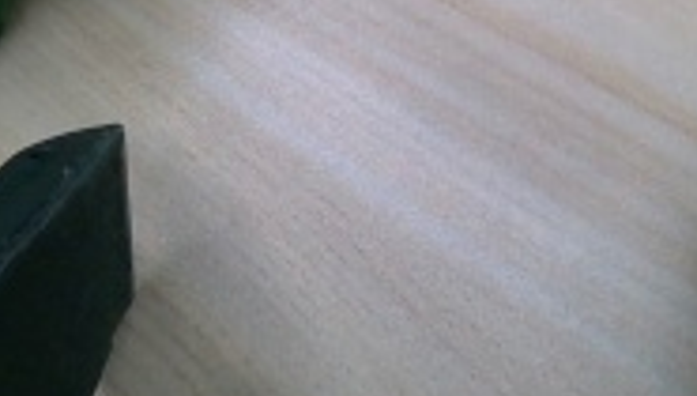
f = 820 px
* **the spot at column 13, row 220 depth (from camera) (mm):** 69
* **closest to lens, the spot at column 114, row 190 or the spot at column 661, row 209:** spot at column 114, row 190
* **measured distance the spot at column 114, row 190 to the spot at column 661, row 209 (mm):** 69
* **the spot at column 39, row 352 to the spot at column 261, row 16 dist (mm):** 66
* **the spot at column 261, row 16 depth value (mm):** 121
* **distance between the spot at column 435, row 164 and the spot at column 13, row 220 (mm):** 58
